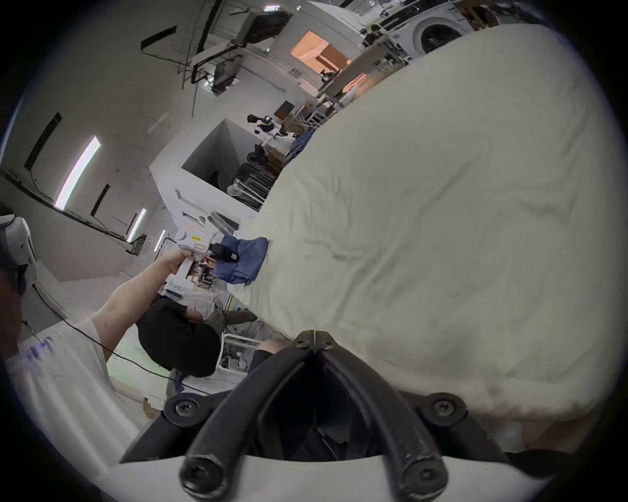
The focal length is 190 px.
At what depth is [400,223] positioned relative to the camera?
22.2cm

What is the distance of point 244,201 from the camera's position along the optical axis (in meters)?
4.453

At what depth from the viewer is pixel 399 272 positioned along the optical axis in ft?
0.624

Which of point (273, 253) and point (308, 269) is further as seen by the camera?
point (273, 253)

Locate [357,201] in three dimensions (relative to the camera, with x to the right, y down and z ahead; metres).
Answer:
(0.078, -0.089, 0.323)

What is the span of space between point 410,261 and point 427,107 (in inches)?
14.02

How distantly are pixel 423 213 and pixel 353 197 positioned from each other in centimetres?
16.2

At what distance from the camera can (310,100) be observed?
182.35 inches

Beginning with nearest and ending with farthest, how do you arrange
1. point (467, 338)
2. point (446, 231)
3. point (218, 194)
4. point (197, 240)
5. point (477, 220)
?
point (467, 338), point (477, 220), point (446, 231), point (197, 240), point (218, 194)

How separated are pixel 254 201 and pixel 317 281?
4.767 metres

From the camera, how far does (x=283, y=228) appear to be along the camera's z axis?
0.579 meters

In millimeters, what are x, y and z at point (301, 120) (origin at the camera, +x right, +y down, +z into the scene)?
(-319, -3303, 3945)

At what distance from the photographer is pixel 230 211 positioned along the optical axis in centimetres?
417.9

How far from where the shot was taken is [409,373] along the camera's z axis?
0.131 m

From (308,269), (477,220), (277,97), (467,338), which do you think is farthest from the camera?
(277,97)

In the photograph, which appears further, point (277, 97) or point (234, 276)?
point (277, 97)

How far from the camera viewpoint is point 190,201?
13.867 ft

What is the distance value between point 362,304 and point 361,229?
117 mm

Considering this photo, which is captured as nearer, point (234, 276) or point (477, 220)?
point (477, 220)

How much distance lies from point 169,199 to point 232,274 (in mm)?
5627

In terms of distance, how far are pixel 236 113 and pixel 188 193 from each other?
8.571 feet

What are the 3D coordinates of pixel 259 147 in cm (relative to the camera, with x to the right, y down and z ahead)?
(-139.0, -263.1, 412.4)

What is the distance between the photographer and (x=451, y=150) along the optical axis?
190mm
